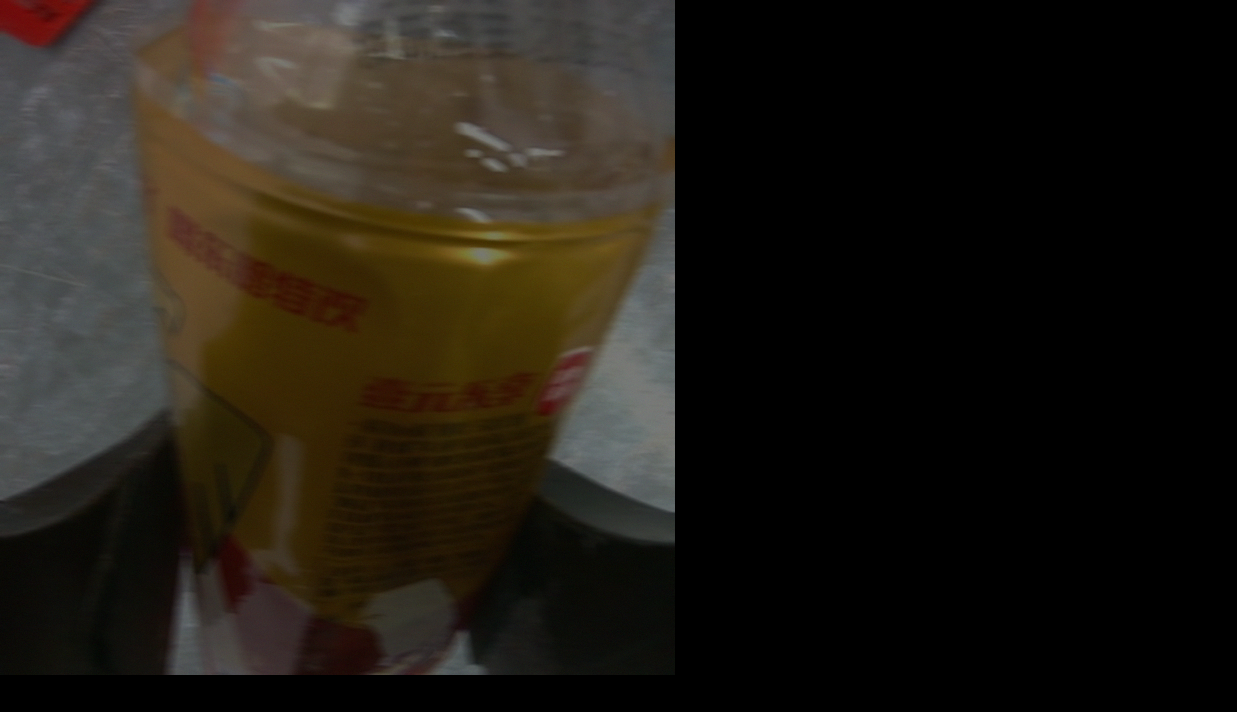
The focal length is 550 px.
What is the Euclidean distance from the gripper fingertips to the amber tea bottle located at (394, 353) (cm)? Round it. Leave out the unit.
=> 9
